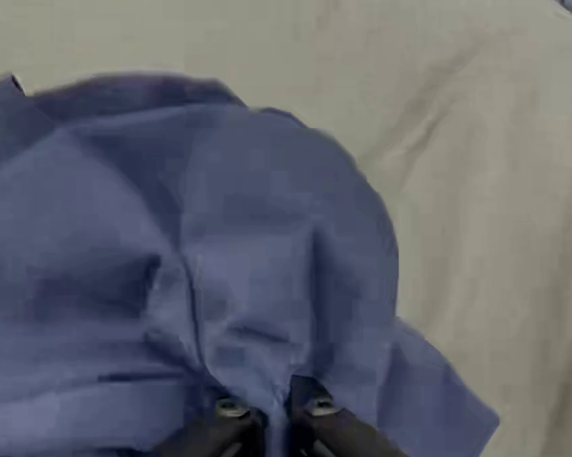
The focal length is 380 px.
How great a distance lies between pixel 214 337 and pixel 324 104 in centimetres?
14.0

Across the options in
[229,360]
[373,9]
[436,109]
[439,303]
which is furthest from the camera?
[373,9]

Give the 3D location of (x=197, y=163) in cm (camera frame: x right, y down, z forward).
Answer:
(-2.8, -2.1, 11.8)

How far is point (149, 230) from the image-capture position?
108mm

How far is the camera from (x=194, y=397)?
10.0cm

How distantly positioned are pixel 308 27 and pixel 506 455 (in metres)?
0.261

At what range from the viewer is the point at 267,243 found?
0.341 feet

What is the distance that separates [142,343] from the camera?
104 mm

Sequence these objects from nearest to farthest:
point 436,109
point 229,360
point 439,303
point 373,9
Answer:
1. point 229,360
2. point 439,303
3. point 436,109
4. point 373,9

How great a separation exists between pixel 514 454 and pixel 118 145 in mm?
184

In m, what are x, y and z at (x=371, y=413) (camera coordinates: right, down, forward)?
(0.025, 0.054, 0.101)

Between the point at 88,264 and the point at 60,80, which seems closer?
the point at 88,264

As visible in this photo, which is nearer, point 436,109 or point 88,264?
point 88,264

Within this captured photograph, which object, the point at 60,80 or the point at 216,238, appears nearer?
the point at 216,238

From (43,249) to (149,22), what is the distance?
0.203m

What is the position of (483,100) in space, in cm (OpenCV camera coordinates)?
(12.2, -7.8, 20.7)

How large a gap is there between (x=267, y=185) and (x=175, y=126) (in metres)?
0.041

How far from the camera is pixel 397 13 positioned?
25.3cm

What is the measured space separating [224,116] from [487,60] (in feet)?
0.695

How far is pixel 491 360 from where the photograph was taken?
130 mm

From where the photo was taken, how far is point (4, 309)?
101mm

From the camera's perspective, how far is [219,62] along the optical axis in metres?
0.210

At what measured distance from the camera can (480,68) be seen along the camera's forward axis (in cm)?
22.5
